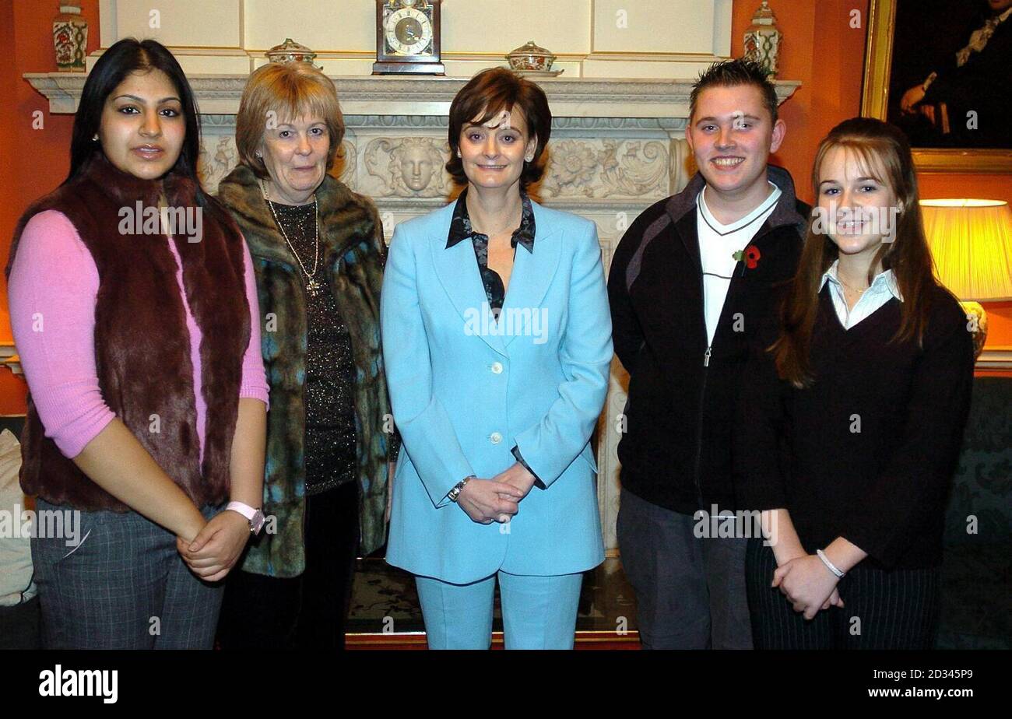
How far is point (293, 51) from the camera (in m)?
3.822
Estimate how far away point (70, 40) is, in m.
3.984
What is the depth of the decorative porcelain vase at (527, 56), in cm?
390.4
